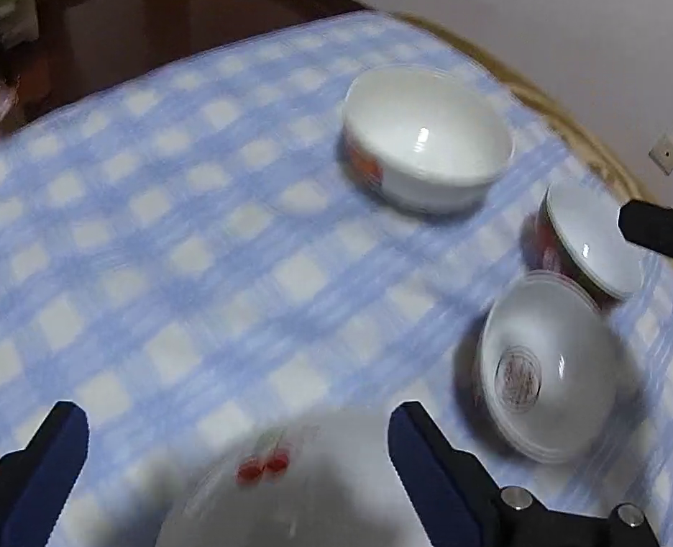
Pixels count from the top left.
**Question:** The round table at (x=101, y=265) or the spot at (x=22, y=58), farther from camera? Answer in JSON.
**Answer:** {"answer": "spot at (x=22, y=58)"}

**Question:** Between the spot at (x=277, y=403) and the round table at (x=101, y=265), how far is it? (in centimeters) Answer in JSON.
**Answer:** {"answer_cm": 14.7}

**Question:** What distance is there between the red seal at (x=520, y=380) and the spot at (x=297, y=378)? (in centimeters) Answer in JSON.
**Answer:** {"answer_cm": 15.6}

